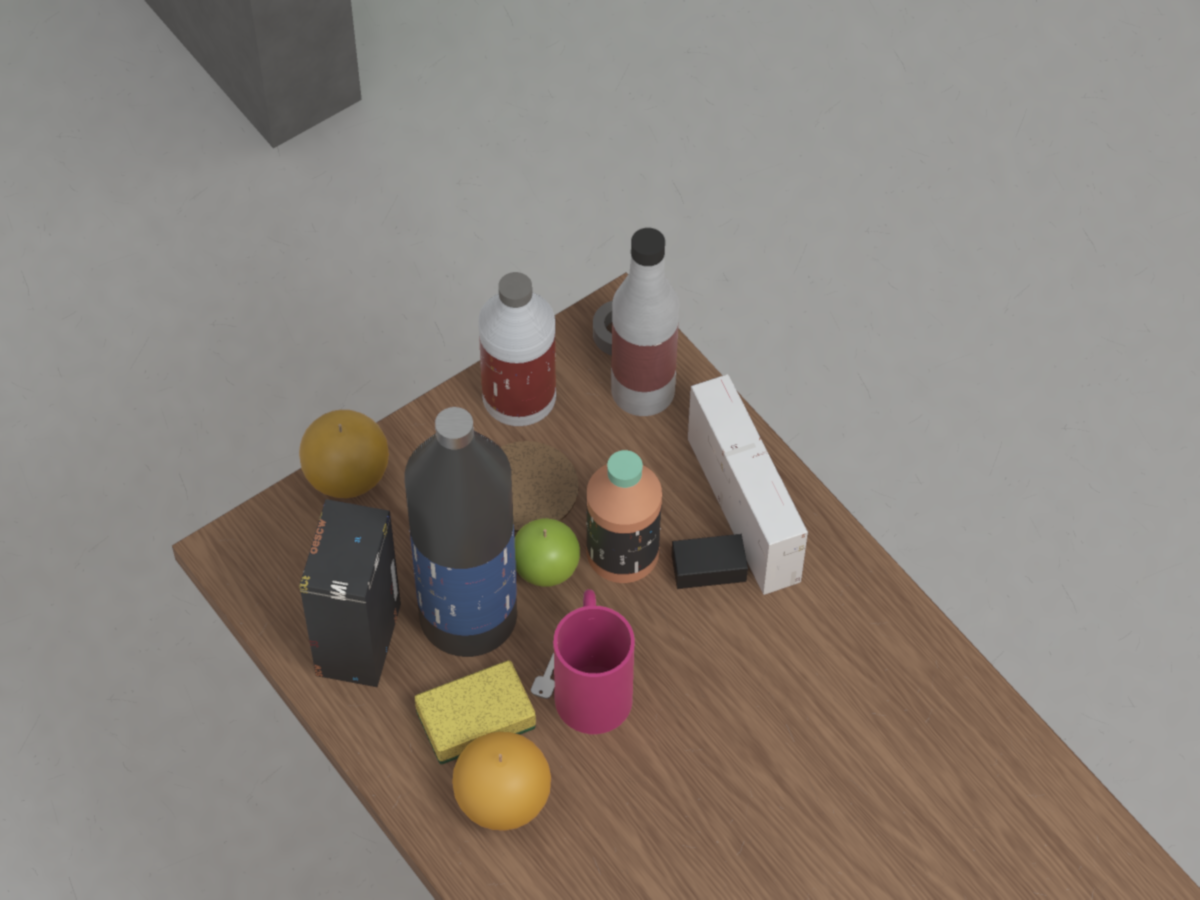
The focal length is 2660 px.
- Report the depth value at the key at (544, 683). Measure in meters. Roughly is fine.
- About 2.3 meters
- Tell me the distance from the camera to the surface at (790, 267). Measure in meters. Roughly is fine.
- About 3.5 meters
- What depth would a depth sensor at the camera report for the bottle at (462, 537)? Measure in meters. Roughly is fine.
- About 2.2 meters
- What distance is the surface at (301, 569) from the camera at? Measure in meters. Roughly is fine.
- About 2.4 meters
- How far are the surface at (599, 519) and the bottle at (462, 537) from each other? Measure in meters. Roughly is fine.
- About 0.2 meters
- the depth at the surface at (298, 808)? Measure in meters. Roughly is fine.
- About 3.1 meters
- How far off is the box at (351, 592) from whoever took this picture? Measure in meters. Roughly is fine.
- About 2.2 meters
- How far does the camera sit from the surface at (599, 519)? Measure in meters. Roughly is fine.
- About 2.3 meters
